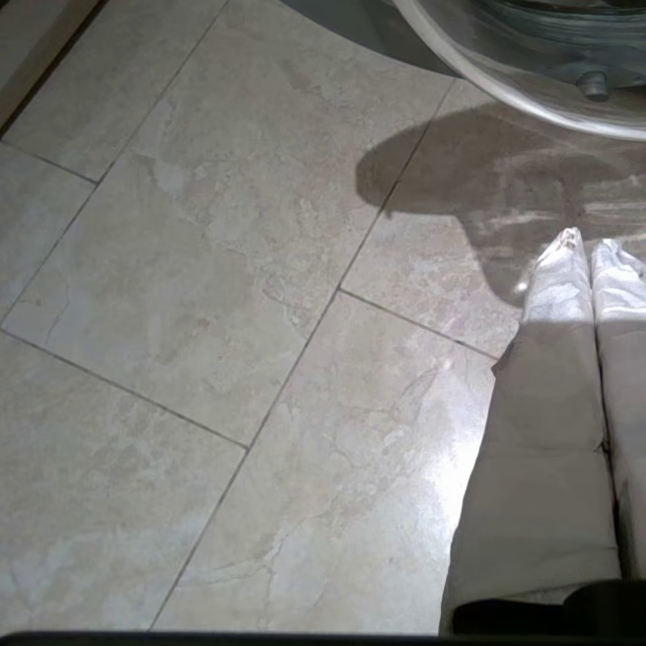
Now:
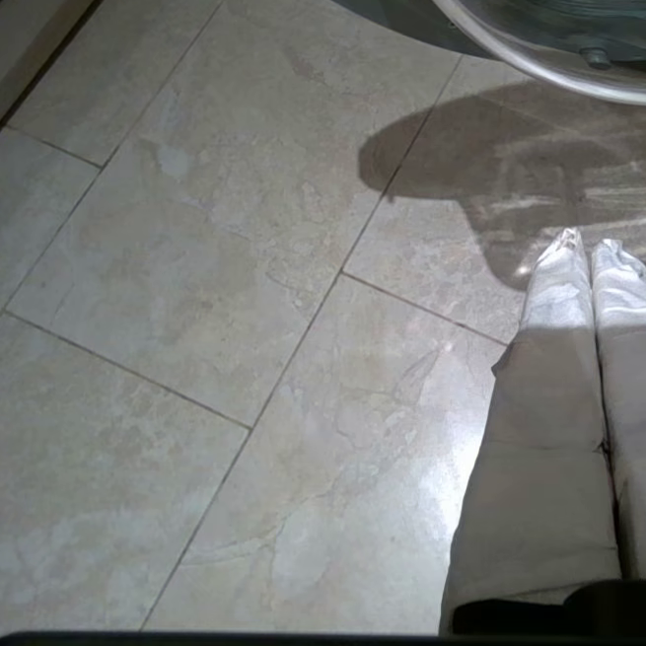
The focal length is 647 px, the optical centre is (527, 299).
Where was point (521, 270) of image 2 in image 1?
[520, 287]
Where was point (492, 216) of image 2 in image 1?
[491, 231]
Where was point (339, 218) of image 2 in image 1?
[337, 234]
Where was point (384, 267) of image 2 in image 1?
[382, 284]
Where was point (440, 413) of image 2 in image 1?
[438, 432]
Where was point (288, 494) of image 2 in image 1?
[286, 514]
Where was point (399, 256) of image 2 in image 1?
[398, 273]
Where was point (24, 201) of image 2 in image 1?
[19, 217]
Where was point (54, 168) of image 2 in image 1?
[49, 183]
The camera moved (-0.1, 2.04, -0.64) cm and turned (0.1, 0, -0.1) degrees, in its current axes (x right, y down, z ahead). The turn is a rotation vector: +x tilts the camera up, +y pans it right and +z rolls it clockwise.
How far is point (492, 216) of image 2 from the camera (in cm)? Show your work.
Match in image 1: (491, 231)
Lens distortion: small
With the camera's turn undone = (491, 231) rotated by (-0.1, 0, 0.1) degrees = (491, 232)
Shift in y = 232 − 216 = 16 px
Pixels from centre = 232 − 299 = -67 px
Depth = (focal length × move down − pixels from centre × move ahead) ÷ shift = (647 × 2.04 − (-67) × (-0.64)) ÷ 16 = (1319.88 − 42.88) ÷ 16 = 1277 ÷ 16 = 79.8 cm
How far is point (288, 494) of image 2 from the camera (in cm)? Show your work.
Match in image 1: (286, 514)
Lens distortion: small
With the camera's turn undone = (286, 514) rotated by (-0.1, 0, 0.1) degrees = (285, 515)
Shift in y = 515 − 494 = 21 px
Pixels from centre = 515 − 299 = 216 px
Depth = (focal length × move down − pixels from centre × move ahead) ÷ shift = (647 × 2.04 − 216 × (-0.64)) ÷ 21 = (1319.88 − (-138.24)) ÷ 21 = 1458.12 ÷ 21 = 69.4 cm
